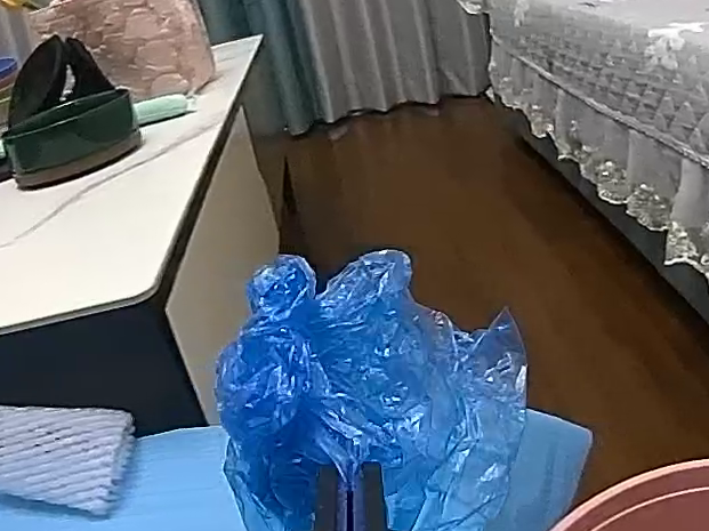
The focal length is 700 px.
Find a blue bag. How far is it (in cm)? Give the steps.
Pixel: (349, 375)
Edges: (217, 395), (524, 400)
Size in pixels = sqrt((524 - 217)^2 + (400 - 395)^2) = 307 px
Physical size ≈ 6.5 cm
Distance from the camera = focal length * physical size / size in pixels = 700 * 6.5 / 307 = 14.8 cm
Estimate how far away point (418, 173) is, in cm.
166.1
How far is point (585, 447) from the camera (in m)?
0.47
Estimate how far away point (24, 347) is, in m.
0.38
